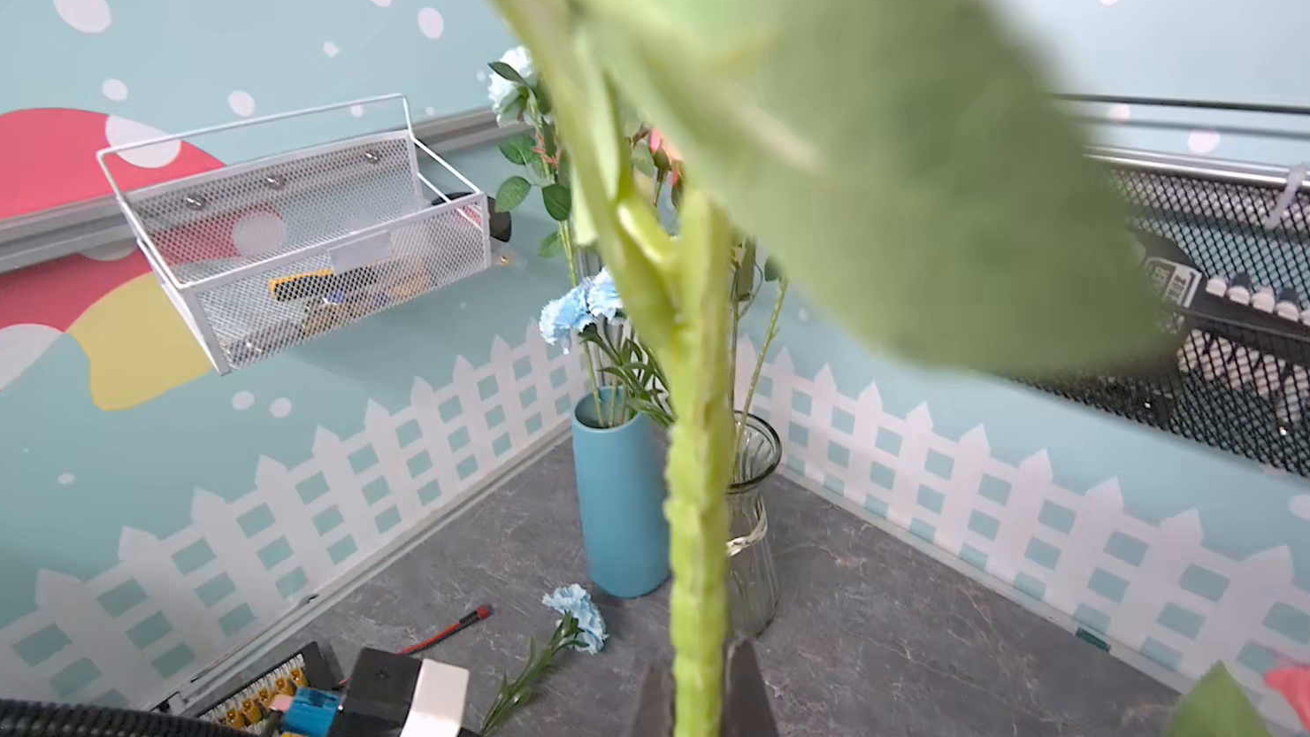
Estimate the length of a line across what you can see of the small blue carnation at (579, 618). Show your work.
Real size ≈ 7.3 cm
Edges: (559, 587), (600, 651)
Size in pixels = √((600 - 559)² + (651 - 587)²) = 76 px
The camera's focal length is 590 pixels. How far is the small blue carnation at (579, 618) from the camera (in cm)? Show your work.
Distance from the camera = focal length · real size / size in pixels = 590 · 7.3 / 76 = 56.7 cm
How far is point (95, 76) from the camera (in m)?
0.462
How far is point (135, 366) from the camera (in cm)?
53.6
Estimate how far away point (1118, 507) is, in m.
0.576
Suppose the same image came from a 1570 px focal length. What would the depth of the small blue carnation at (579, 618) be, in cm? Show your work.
Distance from the camera = focal length · real size / size in pixels = 1570 · 7.3 / 76 = 150.8 cm
